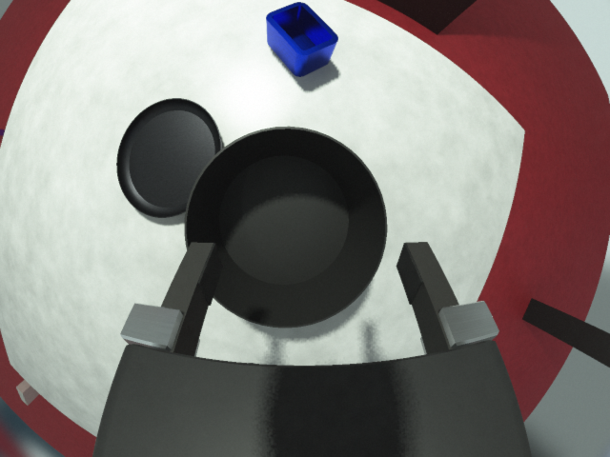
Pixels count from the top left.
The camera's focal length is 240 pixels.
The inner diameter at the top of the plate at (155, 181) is 157 mm.
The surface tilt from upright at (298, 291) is 6°.
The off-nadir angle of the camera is 10°.
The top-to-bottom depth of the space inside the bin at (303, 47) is 49 mm.
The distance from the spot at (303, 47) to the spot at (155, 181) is 276 mm.
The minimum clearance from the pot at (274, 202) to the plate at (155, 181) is 12 mm.
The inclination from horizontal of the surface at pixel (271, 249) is 0°.
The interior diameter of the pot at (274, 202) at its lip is 182 mm.
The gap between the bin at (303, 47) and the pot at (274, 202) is 109 mm.
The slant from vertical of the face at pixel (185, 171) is 90°.
